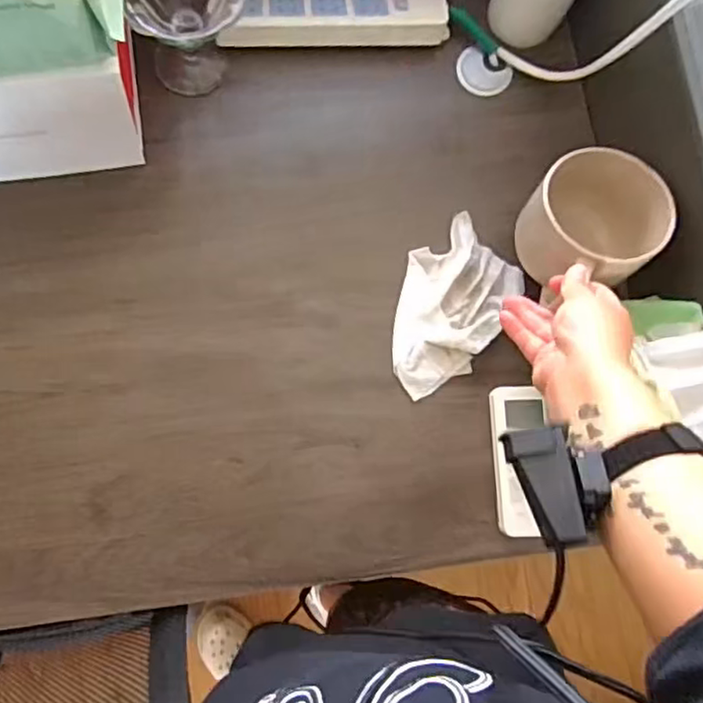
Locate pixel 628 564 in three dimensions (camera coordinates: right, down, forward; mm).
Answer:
(158, 124, 379)

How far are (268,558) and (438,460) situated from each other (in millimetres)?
183

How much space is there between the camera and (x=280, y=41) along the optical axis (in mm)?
654

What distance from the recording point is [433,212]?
25.66 inches

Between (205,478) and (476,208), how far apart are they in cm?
37.4

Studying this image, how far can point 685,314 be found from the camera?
1.926ft

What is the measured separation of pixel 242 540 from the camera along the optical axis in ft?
1.803

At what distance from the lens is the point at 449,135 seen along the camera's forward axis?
67.0 centimetres

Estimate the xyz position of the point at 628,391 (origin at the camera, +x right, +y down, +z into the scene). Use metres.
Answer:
(0.179, 0.028, 0.438)

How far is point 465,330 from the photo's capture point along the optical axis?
2.062 feet

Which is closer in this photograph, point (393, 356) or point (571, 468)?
point (571, 468)

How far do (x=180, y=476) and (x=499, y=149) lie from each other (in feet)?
1.477

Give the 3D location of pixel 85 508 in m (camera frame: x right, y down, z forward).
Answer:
(-0.237, 0.140, 0.528)

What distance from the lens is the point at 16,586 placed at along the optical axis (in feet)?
1.673

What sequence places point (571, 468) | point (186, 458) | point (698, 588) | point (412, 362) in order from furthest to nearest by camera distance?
point (412, 362) → point (186, 458) → point (571, 468) → point (698, 588)

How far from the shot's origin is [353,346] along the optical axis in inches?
24.00

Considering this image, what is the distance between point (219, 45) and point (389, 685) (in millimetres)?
611

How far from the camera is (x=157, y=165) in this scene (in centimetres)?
62.4

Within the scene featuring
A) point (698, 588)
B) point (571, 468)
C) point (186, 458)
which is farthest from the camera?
point (186, 458)

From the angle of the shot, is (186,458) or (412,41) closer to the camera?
(186,458)

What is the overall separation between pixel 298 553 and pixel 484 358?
0.851 feet

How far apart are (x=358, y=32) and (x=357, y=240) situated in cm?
21.5
